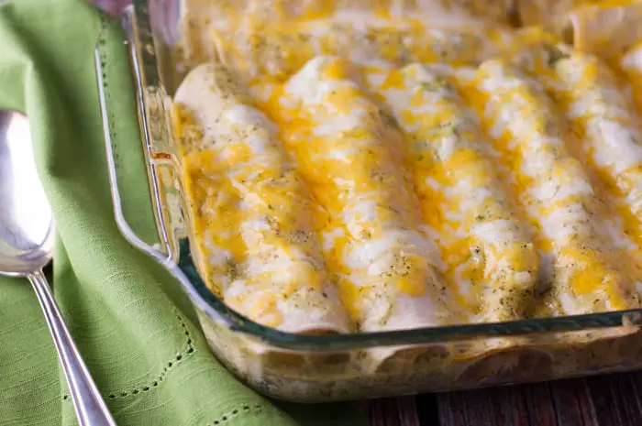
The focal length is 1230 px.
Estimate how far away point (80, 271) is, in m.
0.60
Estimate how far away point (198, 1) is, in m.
0.70
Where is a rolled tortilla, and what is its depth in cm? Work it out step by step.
Position in the image: (363, 199)
Edges: (311, 61), (410, 325)
Size in pixels = √((410 - 311)² + (325 - 61)²) = 282 px
Physical size ≈ 13.7 cm
Depth = focal length · physical size / size in pixels = 1230 · 13.7 / 282 = 59.8 cm
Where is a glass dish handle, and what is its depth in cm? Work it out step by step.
Position in the image: (116, 190)
Edges: (94, 50), (163, 265)
Size in pixels = √((163 - 94)² + (265 - 50)²) = 226 px
Physical size ≈ 9.9 cm
Depth = focal length · physical size / size in pixels = 1230 · 9.9 / 226 = 53.9 cm
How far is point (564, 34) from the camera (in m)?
0.73
